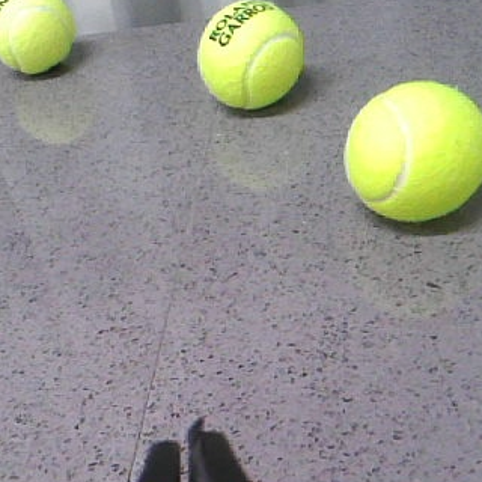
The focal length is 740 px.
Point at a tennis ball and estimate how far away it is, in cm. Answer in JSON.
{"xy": [419, 140], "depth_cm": 33.4}
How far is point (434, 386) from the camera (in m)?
0.29
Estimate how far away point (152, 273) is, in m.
0.38
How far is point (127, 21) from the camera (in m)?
0.66
